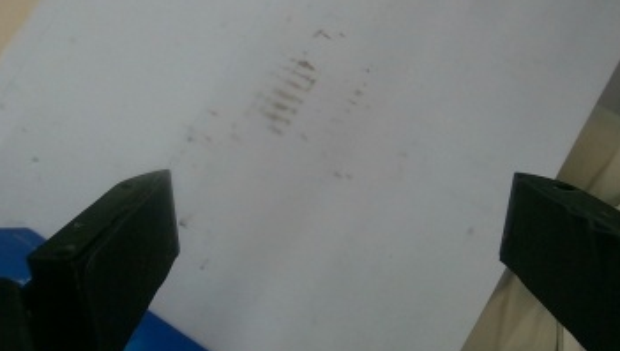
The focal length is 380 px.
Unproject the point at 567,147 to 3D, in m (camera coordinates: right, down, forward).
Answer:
(0.223, -0.025, 0.334)

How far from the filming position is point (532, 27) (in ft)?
1.130

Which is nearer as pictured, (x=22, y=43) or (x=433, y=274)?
(x=433, y=274)

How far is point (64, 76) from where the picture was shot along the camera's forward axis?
0.357 meters

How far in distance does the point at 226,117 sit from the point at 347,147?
0.113 meters

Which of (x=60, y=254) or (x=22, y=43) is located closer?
(x=60, y=254)

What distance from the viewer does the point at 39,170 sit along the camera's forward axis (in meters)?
0.350

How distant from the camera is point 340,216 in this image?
1.102 ft

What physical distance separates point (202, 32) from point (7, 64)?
0.197 metres

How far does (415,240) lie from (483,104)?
0.134m

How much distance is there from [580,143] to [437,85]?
0.240m

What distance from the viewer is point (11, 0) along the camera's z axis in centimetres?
36.8

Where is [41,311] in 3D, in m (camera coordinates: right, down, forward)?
(-0.044, 0.022, 0.062)

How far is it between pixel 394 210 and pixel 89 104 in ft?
0.983

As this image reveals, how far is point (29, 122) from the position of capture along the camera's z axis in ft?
1.163

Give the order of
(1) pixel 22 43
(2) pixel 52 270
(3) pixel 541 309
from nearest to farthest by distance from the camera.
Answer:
(2) pixel 52 270 < (1) pixel 22 43 < (3) pixel 541 309

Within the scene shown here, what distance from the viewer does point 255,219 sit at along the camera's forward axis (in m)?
0.338

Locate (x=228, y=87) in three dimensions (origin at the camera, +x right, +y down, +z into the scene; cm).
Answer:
(-7.5, -8.2, 34.9)

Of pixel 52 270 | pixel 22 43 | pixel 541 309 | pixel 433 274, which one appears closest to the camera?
pixel 52 270

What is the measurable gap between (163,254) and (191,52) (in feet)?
1.007

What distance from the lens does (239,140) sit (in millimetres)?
344

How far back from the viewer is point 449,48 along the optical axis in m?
0.345

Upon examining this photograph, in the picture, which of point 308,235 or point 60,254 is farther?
point 308,235
